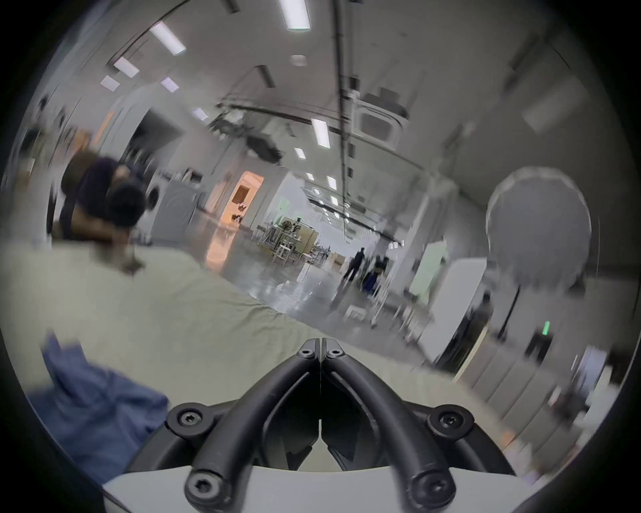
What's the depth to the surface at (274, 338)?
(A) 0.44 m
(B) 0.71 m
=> B
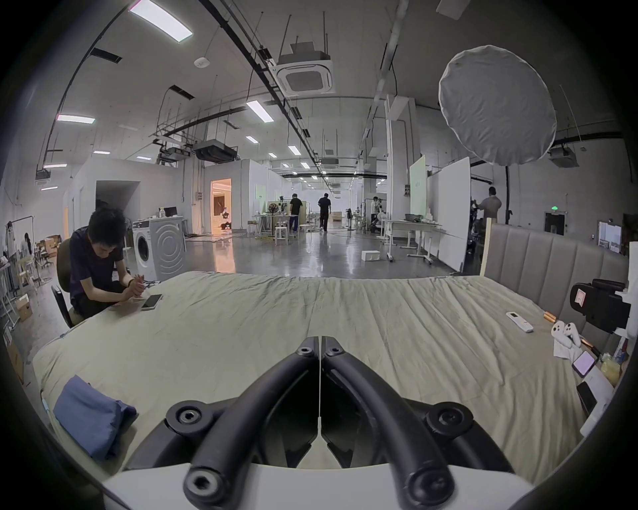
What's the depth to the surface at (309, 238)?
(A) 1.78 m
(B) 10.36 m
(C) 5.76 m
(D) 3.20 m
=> C
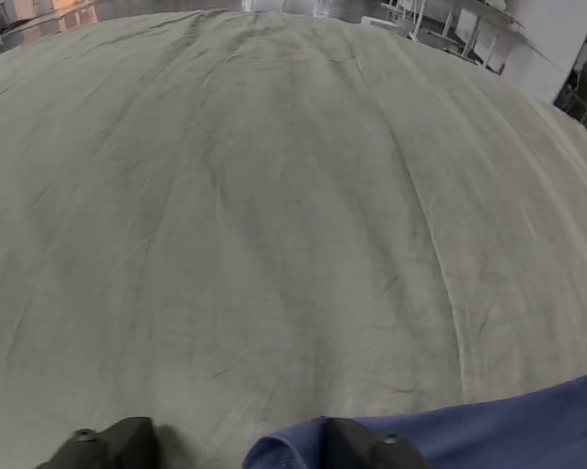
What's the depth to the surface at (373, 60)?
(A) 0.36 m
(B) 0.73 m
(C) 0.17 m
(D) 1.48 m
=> A
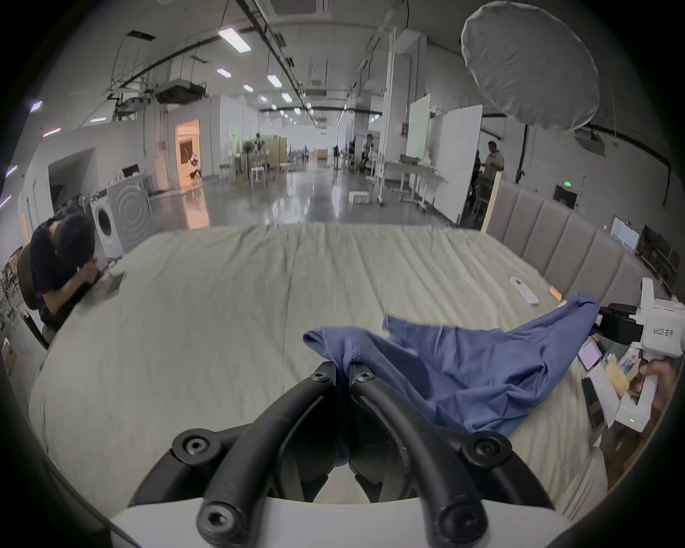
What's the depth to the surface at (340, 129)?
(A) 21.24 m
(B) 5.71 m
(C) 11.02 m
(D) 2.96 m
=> B
